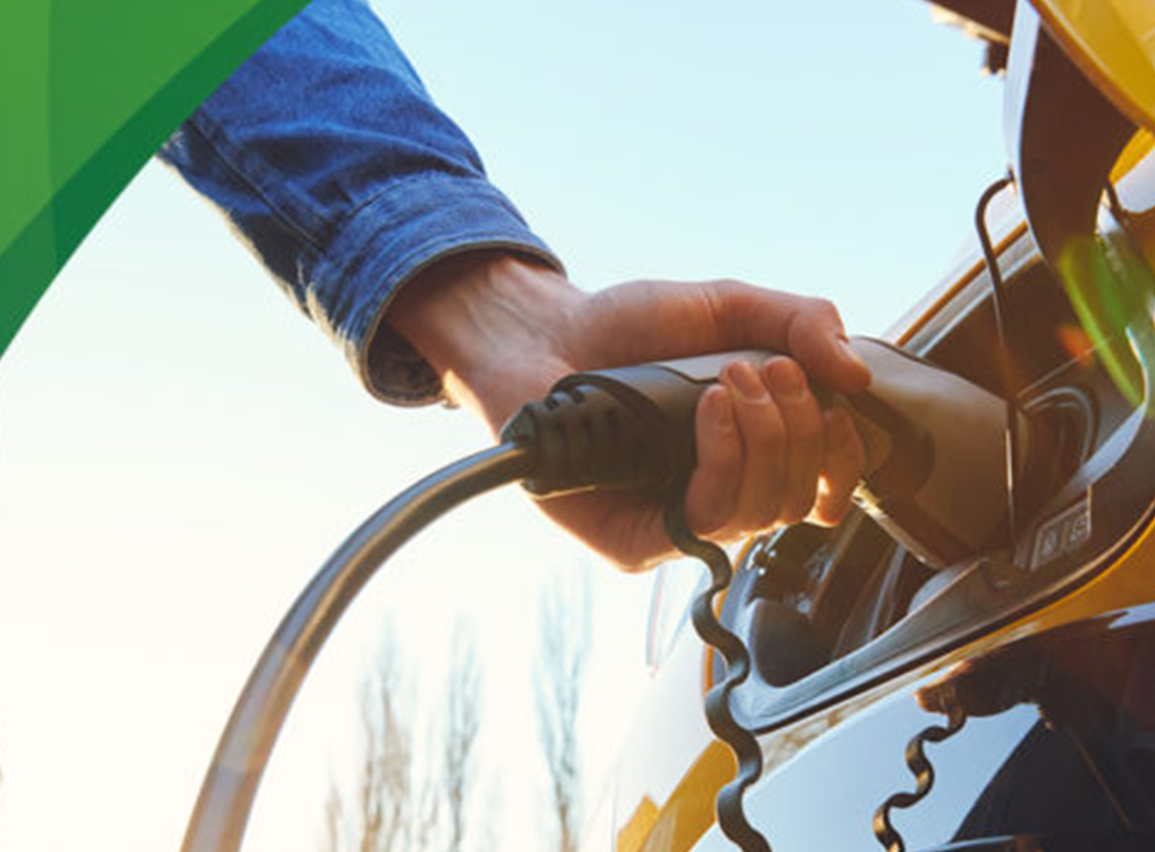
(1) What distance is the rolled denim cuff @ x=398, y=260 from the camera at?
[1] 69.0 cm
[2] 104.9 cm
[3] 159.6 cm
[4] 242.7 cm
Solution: 2
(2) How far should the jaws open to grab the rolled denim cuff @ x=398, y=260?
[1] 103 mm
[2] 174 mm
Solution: 1
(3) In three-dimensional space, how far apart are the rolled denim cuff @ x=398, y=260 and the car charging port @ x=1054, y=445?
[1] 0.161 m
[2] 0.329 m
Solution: 2
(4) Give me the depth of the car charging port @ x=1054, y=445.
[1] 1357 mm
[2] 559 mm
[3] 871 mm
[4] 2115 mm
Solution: 3
